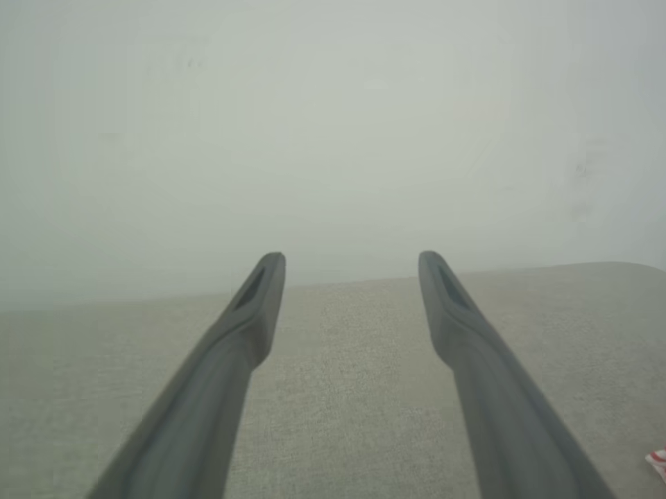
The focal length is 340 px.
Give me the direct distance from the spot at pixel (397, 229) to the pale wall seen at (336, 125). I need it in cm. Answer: around 21.7 cm
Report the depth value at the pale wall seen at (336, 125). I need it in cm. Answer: around 52.2 cm
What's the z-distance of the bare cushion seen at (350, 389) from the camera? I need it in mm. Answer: around 274 mm
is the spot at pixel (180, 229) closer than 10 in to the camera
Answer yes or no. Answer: no
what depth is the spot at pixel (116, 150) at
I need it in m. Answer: around 0.489 m
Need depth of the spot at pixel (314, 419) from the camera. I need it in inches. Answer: around 9.9 in
